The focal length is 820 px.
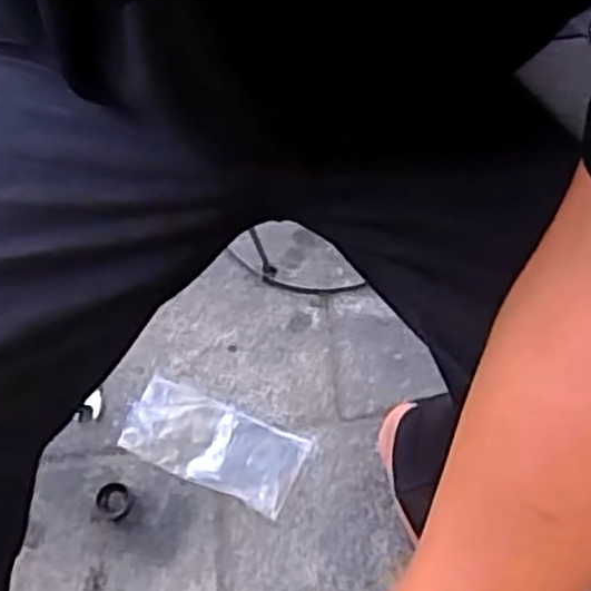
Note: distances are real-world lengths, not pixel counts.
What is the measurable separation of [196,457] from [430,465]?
10.63 inches

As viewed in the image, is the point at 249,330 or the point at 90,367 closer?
the point at 90,367

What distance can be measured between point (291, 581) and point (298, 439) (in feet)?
0.423

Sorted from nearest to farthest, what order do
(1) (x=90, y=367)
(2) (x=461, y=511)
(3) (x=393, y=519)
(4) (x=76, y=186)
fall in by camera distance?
1. (2) (x=461, y=511)
2. (4) (x=76, y=186)
3. (1) (x=90, y=367)
4. (3) (x=393, y=519)

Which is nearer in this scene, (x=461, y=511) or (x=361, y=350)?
(x=461, y=511)

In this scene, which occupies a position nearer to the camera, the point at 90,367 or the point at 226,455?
the point at 90,367

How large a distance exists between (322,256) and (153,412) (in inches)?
9.20

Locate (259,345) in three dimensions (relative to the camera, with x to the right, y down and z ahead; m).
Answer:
(-0.035, 0.051, 0.883)

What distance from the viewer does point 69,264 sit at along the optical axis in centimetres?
49.9

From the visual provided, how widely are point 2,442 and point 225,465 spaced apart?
29.6cm

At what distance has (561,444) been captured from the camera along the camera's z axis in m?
0.288

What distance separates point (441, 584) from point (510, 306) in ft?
0.353

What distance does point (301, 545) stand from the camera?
2.658ft

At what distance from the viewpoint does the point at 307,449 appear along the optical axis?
0.839 m

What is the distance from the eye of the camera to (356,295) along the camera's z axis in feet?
2.889

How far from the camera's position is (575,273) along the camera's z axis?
0.291 metres

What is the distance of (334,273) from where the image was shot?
89.2cm

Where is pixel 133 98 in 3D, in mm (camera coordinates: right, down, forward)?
(-81, -99, 419)

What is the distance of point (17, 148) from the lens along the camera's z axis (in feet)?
1.676

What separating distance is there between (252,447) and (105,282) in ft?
1.241

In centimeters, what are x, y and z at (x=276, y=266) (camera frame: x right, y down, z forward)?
(-1.9, -3.2, 90.6)

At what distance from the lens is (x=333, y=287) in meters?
0.887

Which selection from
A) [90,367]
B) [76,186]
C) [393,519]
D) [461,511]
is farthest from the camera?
[393,519]
